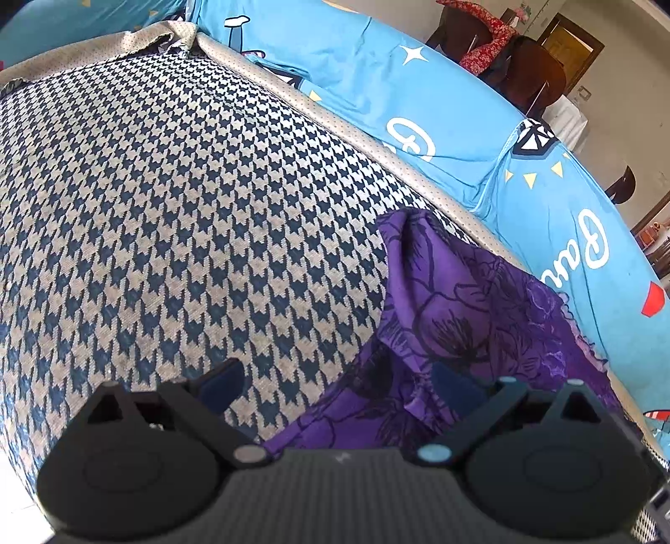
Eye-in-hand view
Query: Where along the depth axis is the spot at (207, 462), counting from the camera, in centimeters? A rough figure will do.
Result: 5 cm
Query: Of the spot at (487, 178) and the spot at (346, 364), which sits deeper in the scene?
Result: the spot at (487, 178)
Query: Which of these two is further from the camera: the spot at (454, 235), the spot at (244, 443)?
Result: the spot at (454, 235)
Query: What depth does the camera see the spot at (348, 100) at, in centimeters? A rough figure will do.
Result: 39 cm
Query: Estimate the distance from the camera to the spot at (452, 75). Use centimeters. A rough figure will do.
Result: 33 cm
